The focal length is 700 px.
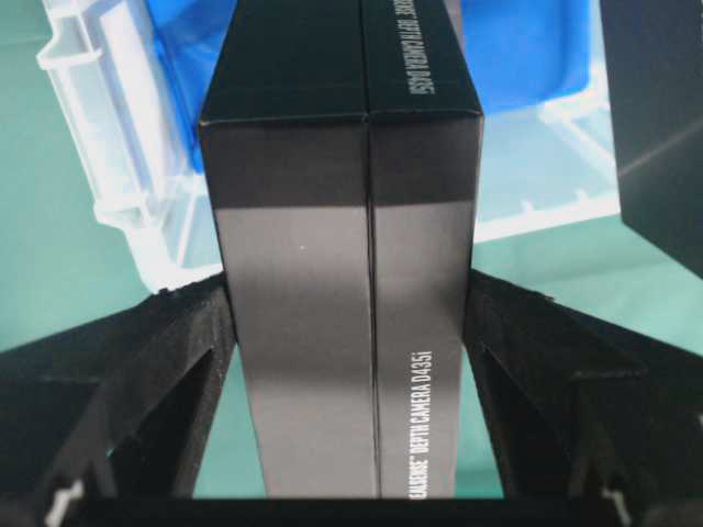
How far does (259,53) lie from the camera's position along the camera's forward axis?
14.5 centimetres

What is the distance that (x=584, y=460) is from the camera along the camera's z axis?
9.3 cm

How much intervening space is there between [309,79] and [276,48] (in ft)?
0.054

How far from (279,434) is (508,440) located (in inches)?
2.54

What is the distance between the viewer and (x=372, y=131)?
126 millimetres

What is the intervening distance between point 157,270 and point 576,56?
32.5 centimetres

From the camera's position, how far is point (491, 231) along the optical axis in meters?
0.391

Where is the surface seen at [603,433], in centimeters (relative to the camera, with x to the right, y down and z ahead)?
(3.3, 2.2, 8.7)

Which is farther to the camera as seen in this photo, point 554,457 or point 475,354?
point 475,354

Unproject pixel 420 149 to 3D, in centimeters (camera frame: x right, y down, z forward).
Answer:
(1.5, -2.0, 12.8)

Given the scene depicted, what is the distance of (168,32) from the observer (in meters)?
0.430

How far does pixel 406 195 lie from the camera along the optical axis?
0.135 meters

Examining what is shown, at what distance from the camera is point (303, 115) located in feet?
0.408

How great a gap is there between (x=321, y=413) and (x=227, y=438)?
0.467 metres

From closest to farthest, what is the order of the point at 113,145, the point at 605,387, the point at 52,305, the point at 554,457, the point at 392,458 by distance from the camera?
the point at 605,387, the point at 554,457, the point at 392,458, the point at 113,145, the point at 52,305

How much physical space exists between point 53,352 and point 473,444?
606 mm

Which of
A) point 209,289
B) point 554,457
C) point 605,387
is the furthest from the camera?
point 209,289

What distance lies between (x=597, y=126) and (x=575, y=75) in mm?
48

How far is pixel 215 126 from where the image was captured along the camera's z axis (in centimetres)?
12.5

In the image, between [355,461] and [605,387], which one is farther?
[355,461]

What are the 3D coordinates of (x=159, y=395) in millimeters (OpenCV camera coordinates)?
(-31, 23, 119)

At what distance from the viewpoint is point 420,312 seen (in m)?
0.152

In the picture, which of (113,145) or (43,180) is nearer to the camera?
(113,145)
